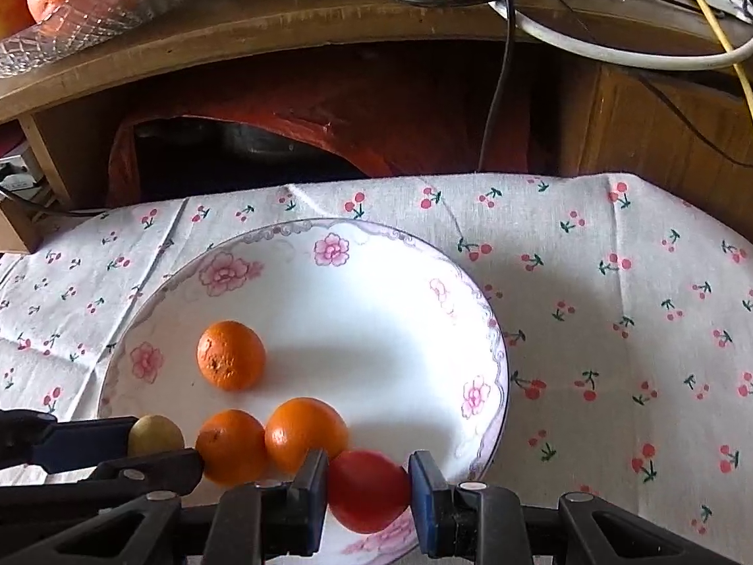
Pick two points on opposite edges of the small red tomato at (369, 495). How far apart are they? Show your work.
Actual span ≈ 2.4 cm
Endpoints: (369, 450), (369, 533)
Apparent span = 533 − 450 = 83 px
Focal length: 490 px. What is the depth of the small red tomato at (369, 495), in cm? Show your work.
Depth = focal length × actual span / apparent span = 490 × 2.4 / 83 = 14.2 cm
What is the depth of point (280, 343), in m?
0.246
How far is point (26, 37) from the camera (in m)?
0.194
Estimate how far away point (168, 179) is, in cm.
38.1
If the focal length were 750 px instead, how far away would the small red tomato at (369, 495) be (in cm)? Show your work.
Depth = focal length × actual span / apparent span = 750 × 2.4 / 83 = 21.7 cm
